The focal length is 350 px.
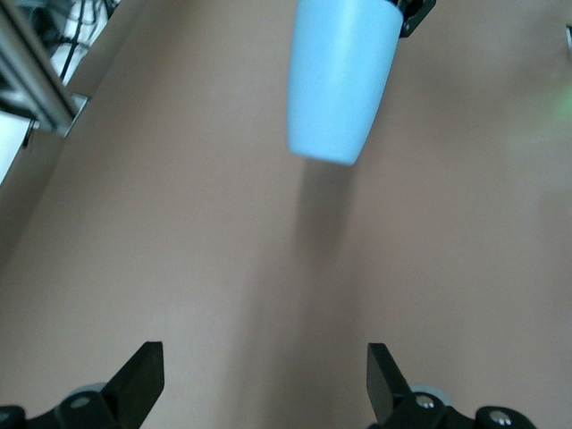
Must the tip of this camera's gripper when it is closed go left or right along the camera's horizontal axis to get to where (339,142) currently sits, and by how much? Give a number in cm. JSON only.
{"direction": "right", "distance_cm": 4.9}

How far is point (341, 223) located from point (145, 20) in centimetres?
50.2

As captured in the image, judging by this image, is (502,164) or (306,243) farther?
(502,164)

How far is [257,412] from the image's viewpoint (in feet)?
1.35

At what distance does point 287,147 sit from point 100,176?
0.919ft

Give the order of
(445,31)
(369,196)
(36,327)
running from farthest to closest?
(445,31) → (369,196) → (36,327)

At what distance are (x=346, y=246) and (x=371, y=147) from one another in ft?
0.62

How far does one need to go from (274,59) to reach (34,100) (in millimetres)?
385

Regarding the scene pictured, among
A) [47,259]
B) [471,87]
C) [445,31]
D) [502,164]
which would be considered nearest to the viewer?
[47,259]

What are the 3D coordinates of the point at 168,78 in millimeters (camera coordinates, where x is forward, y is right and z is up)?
(576, -201, 234)

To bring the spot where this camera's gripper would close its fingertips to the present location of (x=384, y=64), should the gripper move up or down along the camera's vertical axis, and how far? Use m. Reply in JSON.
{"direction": "up", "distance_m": 0.181}

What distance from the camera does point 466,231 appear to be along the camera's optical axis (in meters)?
0.56

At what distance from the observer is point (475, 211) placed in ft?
1.88

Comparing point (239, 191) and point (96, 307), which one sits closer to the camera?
point (96, 307)

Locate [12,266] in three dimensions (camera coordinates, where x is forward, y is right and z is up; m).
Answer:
(0.427, -0.344, -0.060)

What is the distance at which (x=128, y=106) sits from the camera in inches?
21.25

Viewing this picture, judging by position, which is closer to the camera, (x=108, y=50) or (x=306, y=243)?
(x=306, y=243)

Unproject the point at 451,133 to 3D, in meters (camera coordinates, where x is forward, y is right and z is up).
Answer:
(0.629, 0.298, 0.155)

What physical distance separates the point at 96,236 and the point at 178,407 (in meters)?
0.24

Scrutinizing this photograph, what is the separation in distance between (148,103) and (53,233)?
0.796 ft

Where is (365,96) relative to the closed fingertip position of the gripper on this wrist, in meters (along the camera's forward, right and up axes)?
(0.098, 0.068, 0.155)

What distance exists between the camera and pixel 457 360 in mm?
472

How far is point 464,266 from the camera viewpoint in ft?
1.74

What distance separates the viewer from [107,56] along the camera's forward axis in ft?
1.85

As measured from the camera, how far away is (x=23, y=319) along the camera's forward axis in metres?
0.41

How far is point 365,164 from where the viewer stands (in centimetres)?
57.3

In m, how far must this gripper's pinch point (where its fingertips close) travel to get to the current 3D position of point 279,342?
0.30
